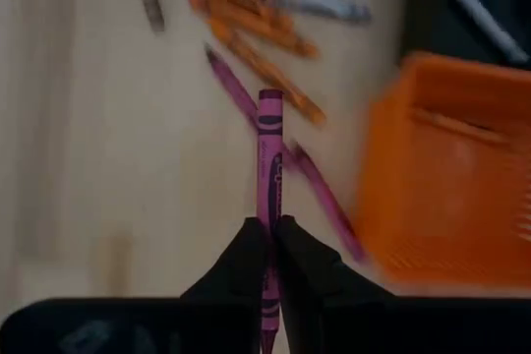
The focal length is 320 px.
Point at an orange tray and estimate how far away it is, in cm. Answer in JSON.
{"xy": [455, 217], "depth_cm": 22.3}
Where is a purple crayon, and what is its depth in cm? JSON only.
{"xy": [269, 96], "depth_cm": 9.9}
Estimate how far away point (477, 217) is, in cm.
22.6
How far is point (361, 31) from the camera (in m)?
0.207
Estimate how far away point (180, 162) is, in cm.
19.7
